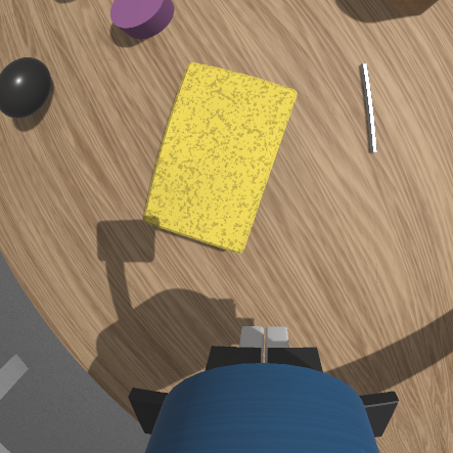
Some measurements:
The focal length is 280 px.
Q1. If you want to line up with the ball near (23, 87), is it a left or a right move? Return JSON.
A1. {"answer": "left"}

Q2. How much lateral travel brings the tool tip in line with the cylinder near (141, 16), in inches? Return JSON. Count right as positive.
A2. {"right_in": -3.1}

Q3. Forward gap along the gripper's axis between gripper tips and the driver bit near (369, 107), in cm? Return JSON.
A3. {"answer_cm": 6.7}

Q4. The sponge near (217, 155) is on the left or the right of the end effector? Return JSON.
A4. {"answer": "left"}

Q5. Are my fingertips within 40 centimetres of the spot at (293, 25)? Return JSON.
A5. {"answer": true}

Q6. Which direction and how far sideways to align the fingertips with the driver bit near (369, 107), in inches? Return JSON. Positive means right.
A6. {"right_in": 2.7}

